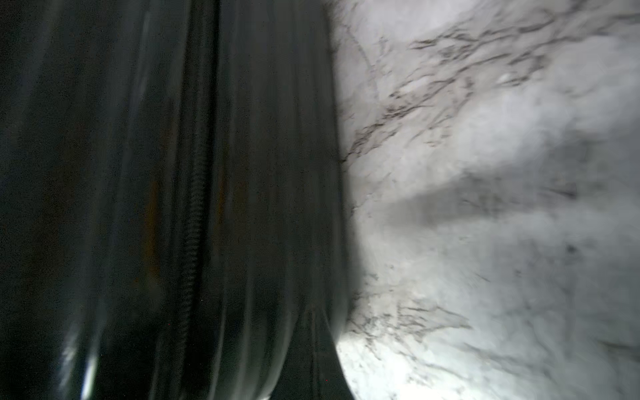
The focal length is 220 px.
[request] How far off is the spot at (353, 83) from whoever took this picture (cm)?
[reply] 18.9 centimetres.
[request] Distance from the spot at (88, 222) to the spot at (493, 286) (cm)?
[reply] 16.0 centimetres.
[request] At what distance from the camera does the spot at (88, 222) appear (cm)?
[reply] 7.3 centimetres.
[request] is the spot at (493, 286) closer than 20 centimetres to the camera
[reply] Yes.
[request] The spot at (213, 43) vs the spot at (322, 60): is the first one farther from the camera?
[reply] No.
[request] The spot at (353, 83) from the spot at (213, 43), distance (cm)?
[reply] 11.7 centimetres.
[request] Give me the range from the camera to the spot at (299, 347). Answer in cm.
[reply] 7.2 centimetres.
[request] Find the depth of the spot at (122, 144). Answer in cm.
[reply] 7.9 centimetres.
